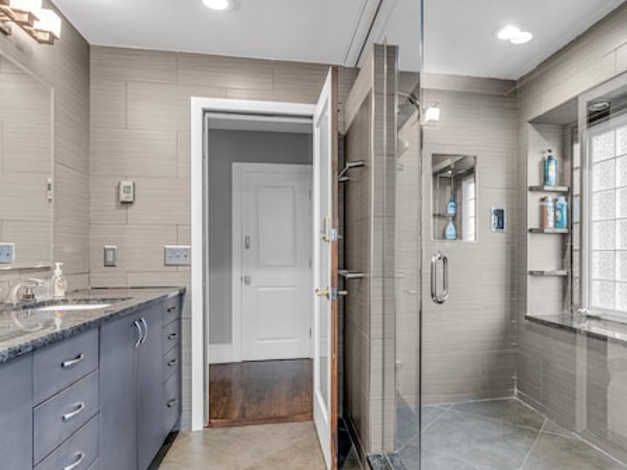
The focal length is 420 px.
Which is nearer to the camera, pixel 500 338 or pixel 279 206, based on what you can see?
pixel 500 338

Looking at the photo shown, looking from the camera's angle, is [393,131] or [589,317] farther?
[393,131]

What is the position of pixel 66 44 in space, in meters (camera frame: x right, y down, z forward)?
(-1.38, -1.07, 2.58)

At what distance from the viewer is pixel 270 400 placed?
3.19 metres

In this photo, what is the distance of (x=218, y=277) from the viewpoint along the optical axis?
14.3 ft

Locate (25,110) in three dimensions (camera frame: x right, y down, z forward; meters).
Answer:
(-1.38, -0.60, 2.23)

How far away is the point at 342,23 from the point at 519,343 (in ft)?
6.44

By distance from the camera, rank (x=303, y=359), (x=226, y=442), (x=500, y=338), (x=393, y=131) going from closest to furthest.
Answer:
(x=500, y=338) < (x=393, y=131) < (x=226, y=442) < (x=303, y=359)

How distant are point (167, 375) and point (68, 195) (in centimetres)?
117

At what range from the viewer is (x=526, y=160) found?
1528 mm

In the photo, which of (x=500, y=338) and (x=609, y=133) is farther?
(x=500, y=338)

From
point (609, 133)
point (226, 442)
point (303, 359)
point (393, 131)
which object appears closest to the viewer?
point (609, 133)

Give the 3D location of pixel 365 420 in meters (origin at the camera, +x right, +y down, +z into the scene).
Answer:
(0.28, 0.98, 2.16)

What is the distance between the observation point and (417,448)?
1686 mm

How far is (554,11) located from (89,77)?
264cm

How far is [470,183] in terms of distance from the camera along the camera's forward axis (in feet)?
5.43

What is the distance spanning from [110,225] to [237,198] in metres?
1.70

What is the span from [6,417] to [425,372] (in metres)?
1.39

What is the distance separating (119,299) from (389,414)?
1484 millimetres

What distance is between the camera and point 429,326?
1.70m

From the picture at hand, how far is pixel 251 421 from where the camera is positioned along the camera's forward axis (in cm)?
281

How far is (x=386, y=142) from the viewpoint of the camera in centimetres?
207

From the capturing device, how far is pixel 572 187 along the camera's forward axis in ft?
4.63
